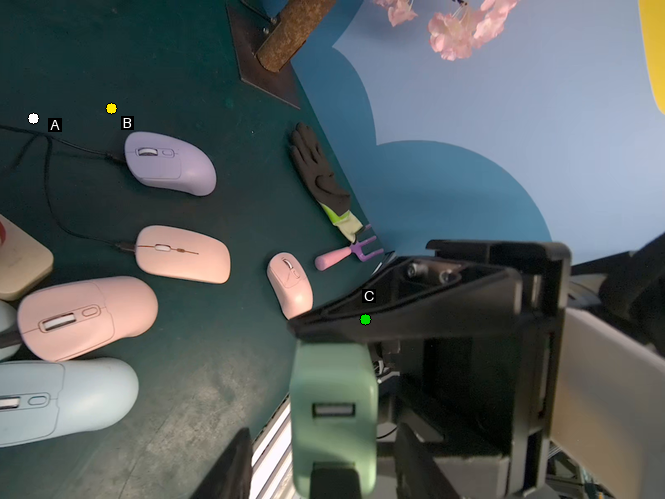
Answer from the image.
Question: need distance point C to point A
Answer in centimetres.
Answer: About 37.5 centimeters

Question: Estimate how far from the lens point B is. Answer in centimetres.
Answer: About 32.6 centimeters

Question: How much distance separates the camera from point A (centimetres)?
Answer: About 27.1 centimeters

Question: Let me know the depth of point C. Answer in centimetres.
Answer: About 10.4 centimeters

